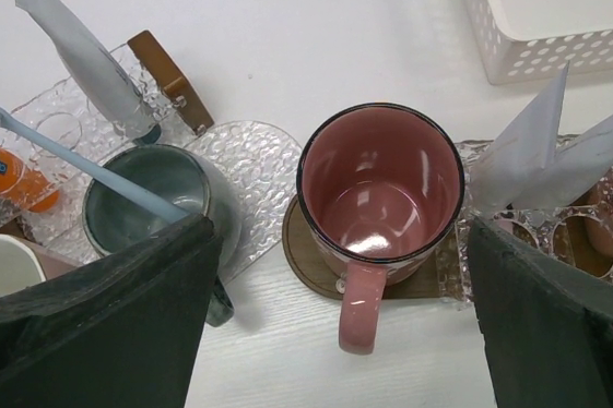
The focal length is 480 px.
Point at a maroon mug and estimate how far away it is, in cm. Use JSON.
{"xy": [378, 170], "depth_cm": 33.4}
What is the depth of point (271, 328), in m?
0.35
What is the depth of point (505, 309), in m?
0.11
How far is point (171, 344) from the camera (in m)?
0.11
